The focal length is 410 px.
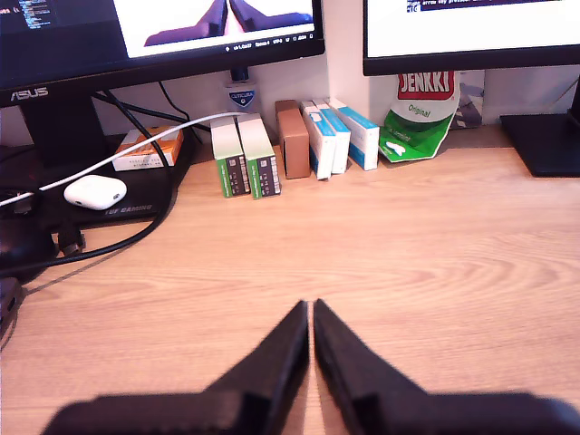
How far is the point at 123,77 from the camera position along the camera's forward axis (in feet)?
1.417

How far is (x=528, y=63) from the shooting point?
16.57 inches

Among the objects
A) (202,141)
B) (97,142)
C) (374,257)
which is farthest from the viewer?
(202,141)

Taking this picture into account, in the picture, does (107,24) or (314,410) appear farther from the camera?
(107,24)

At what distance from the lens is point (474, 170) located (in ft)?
1.545

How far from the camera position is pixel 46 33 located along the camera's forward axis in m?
0.397

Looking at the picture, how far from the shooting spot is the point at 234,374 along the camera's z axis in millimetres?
86

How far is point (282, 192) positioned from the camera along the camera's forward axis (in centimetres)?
46.8

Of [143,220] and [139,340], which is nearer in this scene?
[139,340]

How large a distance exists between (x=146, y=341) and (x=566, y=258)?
0.328 meters

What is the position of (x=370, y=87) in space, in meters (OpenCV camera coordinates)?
(0.099, -0.196, 0.580)

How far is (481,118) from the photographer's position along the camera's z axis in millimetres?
580

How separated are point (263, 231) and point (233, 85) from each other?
265 mm

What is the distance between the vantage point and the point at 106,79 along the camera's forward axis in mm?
427

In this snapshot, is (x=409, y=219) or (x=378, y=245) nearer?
(x=378, y=245)

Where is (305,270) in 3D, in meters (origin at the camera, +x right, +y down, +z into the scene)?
(0.005, 0.038, 0.344)

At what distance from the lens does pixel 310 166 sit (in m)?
0.515

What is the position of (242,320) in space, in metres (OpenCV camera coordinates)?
(-0.043, 0.070, 0.303)

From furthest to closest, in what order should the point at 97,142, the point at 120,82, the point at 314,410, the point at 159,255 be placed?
the point at 97,142 → the point at 120,82 → the point at 159,255 → the point at 314,410

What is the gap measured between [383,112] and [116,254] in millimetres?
412

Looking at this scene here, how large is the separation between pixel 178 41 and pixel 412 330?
1.224 ft

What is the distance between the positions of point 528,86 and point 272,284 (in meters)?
0.469

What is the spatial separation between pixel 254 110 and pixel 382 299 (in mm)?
382
